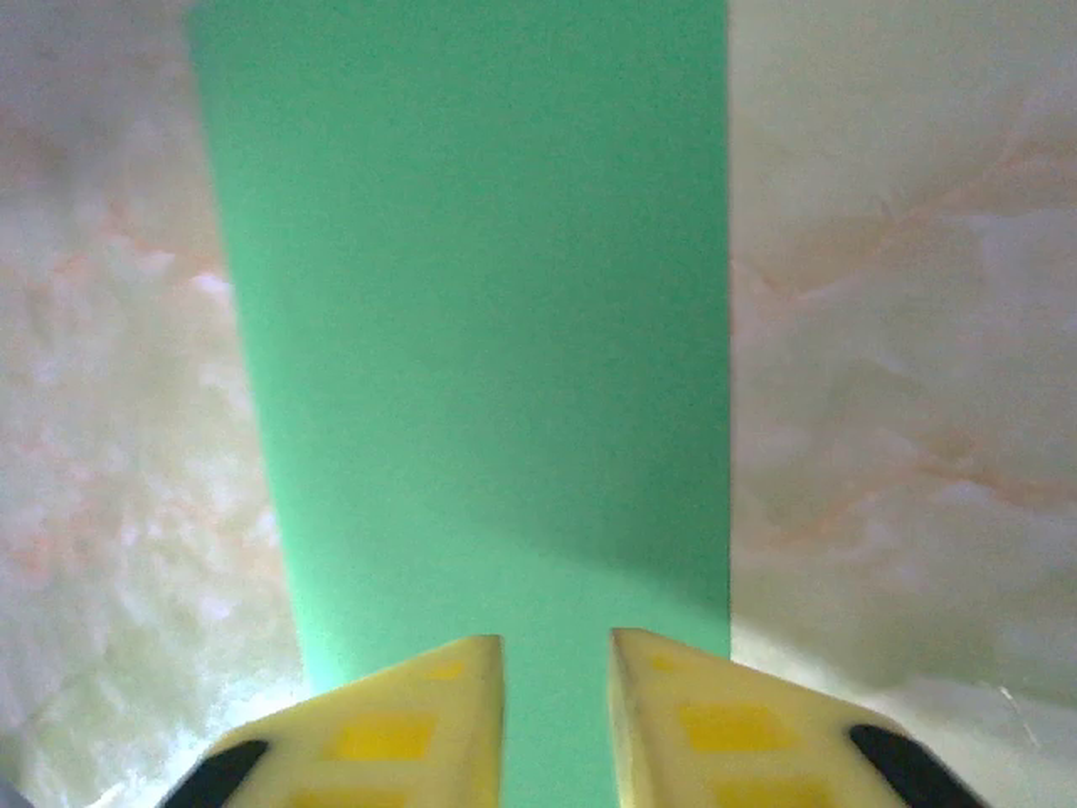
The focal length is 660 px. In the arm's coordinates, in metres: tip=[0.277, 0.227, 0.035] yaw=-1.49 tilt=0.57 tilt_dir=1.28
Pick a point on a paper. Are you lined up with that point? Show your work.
Paper: at (488, 339)
Spot straight below the gripper: (619, 594)
Offset right in the picture ~ -0.023 m
Offset up in the picture ~ 0.043 m
Picture right, in the arm's axes = (cos(yaw), sin(yaw)) = (cos(-1.49), sin(-1.49)) = (0.081, -0.997)
Picture up, in the arm's axes = (-sin(yaw), cos(yaw)) = (0.997, 0.081)
Move = offset right * picture right + offset up * picture up = -0.023 * (0.081, -0.997) + 0.043 * (0.997, 0.081) = (0.041, 0.026) m
Target = tip + move = (0.277, 0.227) + (0.041, 0.026) = (0.318, 0.253) m
Length of the move = sqrt(0.041**2 + 0.026**2) = 0.049 m
Lined up (within 0.02 m)? 0.049 >= 0.02, so no
